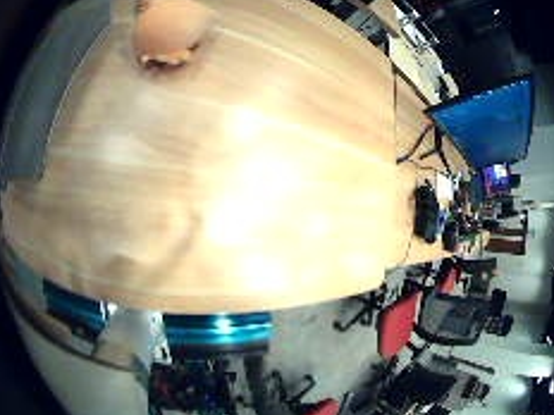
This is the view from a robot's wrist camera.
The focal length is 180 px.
In three-dimensional space, how far apart are the spot at <311, 48> and the spot at <450, 311>, in mm? Just the number.
Answer:
2297
table visible? Return a boolean.
Answer:
True
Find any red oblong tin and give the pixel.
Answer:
No red oblong tin in this image
